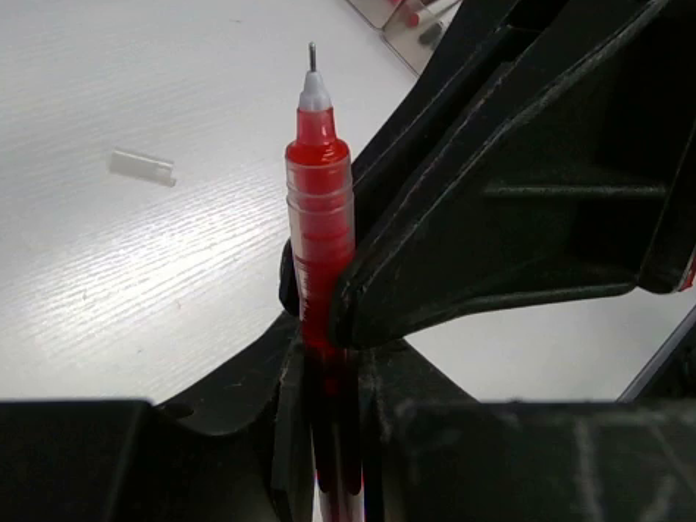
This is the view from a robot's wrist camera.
Query: nearer the camera? the spot at (x=78, y=110) or the spot at (x=287, y=18)
1) the spot at (x=78, y=110)
2) the spot at (x=287, y=18)
Result: 1
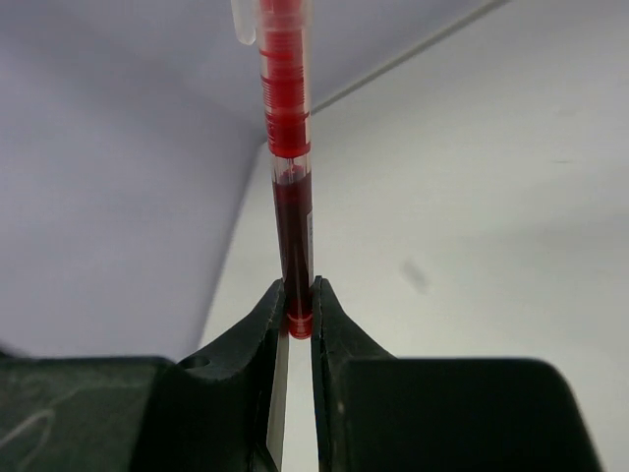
Query: nearer the camera? the spot at (x=244, y=380) or the spot at (x=375, y=265)
1) the spot at (x=375, y=265)
2) the spot at (x=244, y=380)
Result: 2
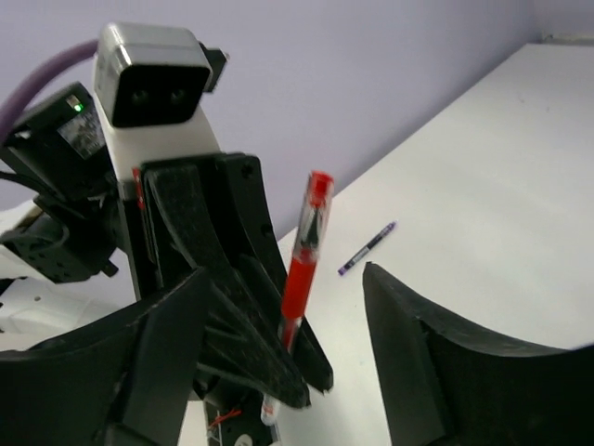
Query: nearer the camera? the spot at (x=370, y=252) or the spot at (x=119, y=396)
1) the spot at (x=119, y=396)
2) the spot at (x=370, y=252)
Result: 1
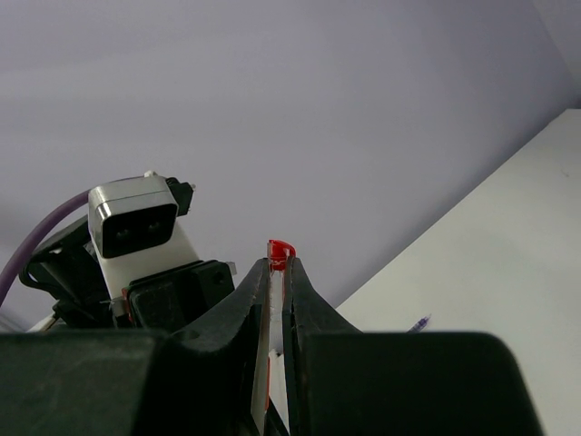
Query: nearer the camera? the spot at (x=228, y=222) or the spot at (x=310, y=33)
1) the spot at (x=228, y=222)
2) the spot at (x=310, y=33)
Result: 2
